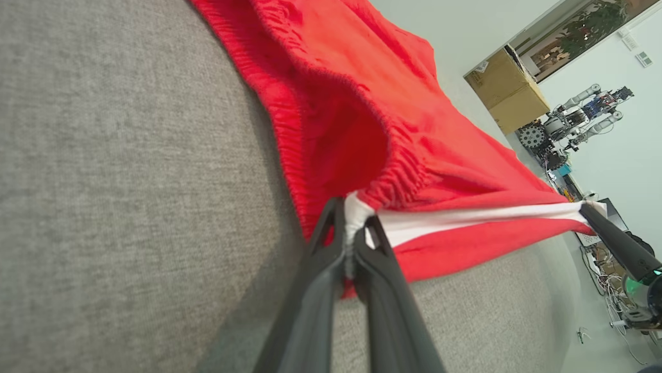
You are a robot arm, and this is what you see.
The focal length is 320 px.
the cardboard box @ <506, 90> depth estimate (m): 1.10
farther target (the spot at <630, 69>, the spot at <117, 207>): spot at <630, 69>
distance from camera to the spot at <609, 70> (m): 2.66
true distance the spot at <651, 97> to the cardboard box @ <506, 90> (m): 2.47
